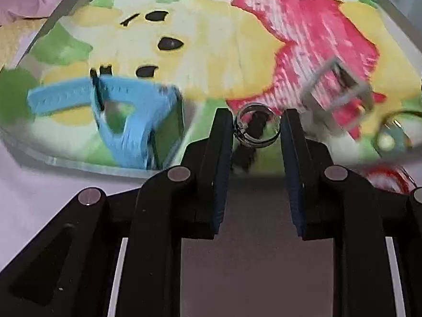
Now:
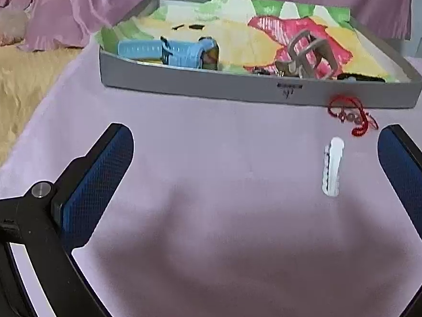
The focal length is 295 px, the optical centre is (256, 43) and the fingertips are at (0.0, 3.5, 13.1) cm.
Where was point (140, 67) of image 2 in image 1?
[49, 161]
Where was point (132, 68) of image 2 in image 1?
[43, 159]
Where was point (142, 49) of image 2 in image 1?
[65, 94]
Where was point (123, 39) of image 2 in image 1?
[39, 77]
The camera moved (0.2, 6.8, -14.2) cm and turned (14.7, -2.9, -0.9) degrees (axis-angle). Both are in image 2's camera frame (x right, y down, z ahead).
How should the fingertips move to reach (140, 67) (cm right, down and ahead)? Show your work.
Same point in image 1: (49, 161)
Lens distortion: too large to triangulate
Depth ~ 25.0 cm
Right of the camera ~ -10.4 cm
Down from the camera ~ 2.2 cm
Offset = (right, down, depth) - fingertips = (-10.4, 2.2, 25.0) - (0.0, 3.5, 13.1) = (-10.4, -1.3, 11.9) cm
Would the fingertips close on that exact spot? no
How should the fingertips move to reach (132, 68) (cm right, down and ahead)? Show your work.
Same point in image 1: (43, 159)
Lens distortion: too large to triangulate
Depth ~ 25.0 cm
Right of the camera ~ -11.2 cm
Down from the camera ~ 2.3 cm
Offset = (right, down, depth) - fingertips = (-11.2, 2.3, 25.0) - (0.0, 3.5, 13.1) = (-11.2, -1.2, 11.9) cm
Would the fingertips close on that exact spot? no
